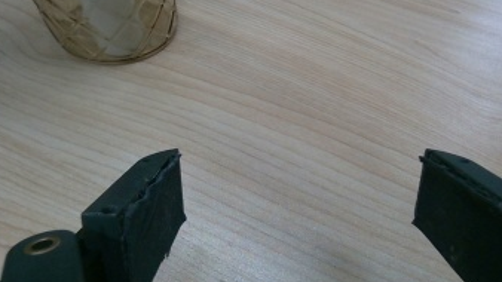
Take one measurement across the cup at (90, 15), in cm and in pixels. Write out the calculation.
Physical span ≈ 6.9 cm
Edges: (40, 15), (175, 15)
Apparent span = 175 − 40 = 135 px
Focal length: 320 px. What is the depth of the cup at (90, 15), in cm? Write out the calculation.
Distance from the camera = focal length × physical span ÷ apparent span = 320 × 6.9 ÷ 135 = 16.4 cm
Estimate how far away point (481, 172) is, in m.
0.077
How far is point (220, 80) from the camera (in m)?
0.181
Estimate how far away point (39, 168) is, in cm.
14.1
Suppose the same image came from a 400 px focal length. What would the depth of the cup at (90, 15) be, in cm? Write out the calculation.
Distance from the camera = focal length × physical span ÷ apparent span = 400 × 6.9 ÷ 135 = 20.4 cm
